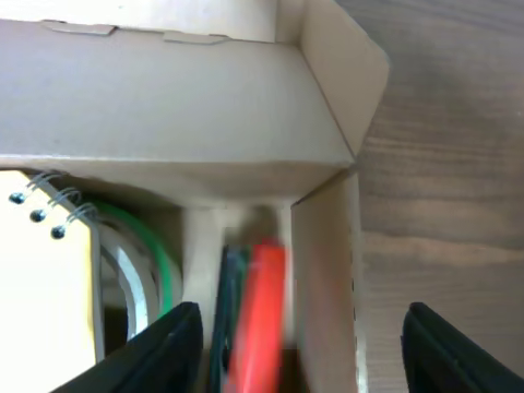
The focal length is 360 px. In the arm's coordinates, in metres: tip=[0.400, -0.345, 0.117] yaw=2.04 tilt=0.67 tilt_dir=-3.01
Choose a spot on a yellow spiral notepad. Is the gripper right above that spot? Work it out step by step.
Yellow spiral notepad: pixel (2, 272)
Where the gripper would land: (250, 291)
Offset right in the image: about -0.084 m
Offset up in the image: about 0.011 m
Image right, in the arm's axes = (cos(yaw), sin(yaw)) = (cos(2.04), sin(2.04)) = (-0.452, 0.892)
Image up, in the arm's axes = (-sin(yaw), cos(yaw)) = (-0.892, -0.452)
Move = offset right * image right + offset up * image up = -0.084 * (-0.452, 0.892) + 0.011 * (-0.892, -0.452) = (0.028, -0.080) m
Goal = tip + move = (0.400, -0.345) + (0.028, -0.080) = (0.428, -0.425) m
Distance to move = sqrt(0.028^2 + (-0.080)^2) = 0.085 m
Lined up (within 0.02 m)? 0.085 >= 0.02, so no
